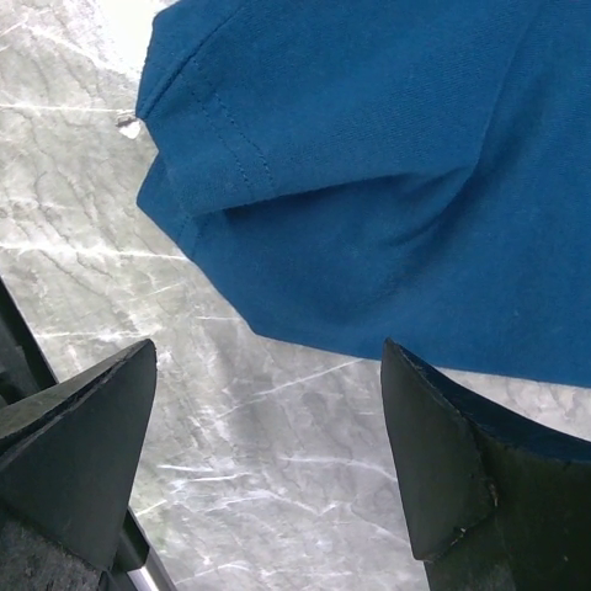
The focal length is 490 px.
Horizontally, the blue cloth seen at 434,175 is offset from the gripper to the right.
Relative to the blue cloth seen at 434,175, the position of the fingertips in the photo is lower.
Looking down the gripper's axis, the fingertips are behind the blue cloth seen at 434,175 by 4.3 centimetres.
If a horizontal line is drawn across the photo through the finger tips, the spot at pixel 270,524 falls below it.
